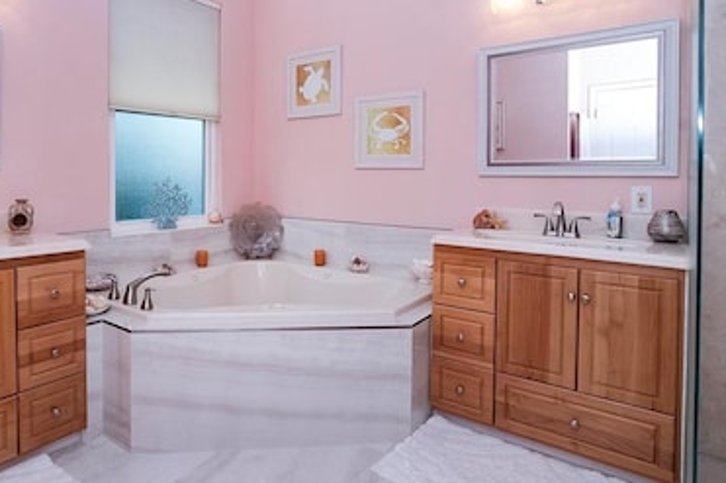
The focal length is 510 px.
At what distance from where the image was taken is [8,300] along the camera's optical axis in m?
1.80

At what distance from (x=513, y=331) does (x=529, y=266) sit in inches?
11.5

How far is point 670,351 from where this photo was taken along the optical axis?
7.09 feet

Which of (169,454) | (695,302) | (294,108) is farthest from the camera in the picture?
(294,108)

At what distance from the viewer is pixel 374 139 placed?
3.16m

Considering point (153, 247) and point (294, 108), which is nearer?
point (153, 247)

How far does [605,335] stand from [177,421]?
176 centimetres

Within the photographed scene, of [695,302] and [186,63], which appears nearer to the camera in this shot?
[695,302]

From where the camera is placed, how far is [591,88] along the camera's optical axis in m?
2.60

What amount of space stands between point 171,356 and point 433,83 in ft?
6.60

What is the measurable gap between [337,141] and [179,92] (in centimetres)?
106

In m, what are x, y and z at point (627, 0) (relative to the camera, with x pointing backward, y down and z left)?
(-2.47, -1.11, -1.17)

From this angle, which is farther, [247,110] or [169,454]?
[247,110]

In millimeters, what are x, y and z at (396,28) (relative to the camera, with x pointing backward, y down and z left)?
(-3013, -1282, -181)

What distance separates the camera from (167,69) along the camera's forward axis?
289 cm

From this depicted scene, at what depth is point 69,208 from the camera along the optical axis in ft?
8.04

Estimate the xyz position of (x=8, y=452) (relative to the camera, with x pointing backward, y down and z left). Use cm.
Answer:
(-188, 81, 137)

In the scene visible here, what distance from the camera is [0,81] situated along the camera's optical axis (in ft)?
6.75

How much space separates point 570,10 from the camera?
8.47 ft

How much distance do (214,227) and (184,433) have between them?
142 centimetres

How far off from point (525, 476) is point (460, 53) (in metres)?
2.02

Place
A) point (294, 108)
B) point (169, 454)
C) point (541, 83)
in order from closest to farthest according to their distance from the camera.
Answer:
point (169, 454) → point (541, 83) → point (294, 108)

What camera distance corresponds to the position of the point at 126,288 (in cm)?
249
